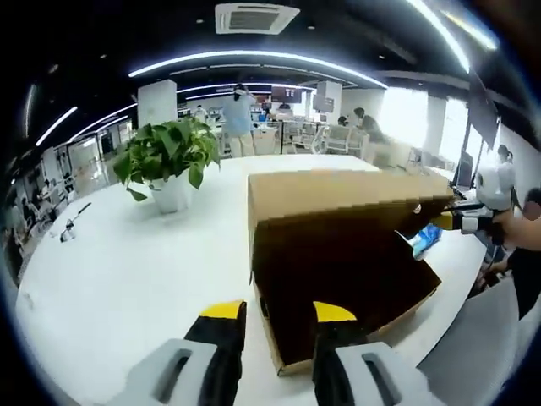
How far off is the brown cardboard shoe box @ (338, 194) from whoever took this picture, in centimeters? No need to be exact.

12cm

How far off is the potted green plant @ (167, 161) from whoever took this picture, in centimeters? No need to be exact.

38cm

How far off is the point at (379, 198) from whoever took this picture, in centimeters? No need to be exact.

13cm

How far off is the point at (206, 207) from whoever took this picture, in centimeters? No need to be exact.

54cm

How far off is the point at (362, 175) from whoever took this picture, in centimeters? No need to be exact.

15cm

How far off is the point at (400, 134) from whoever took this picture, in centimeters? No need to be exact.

362cm

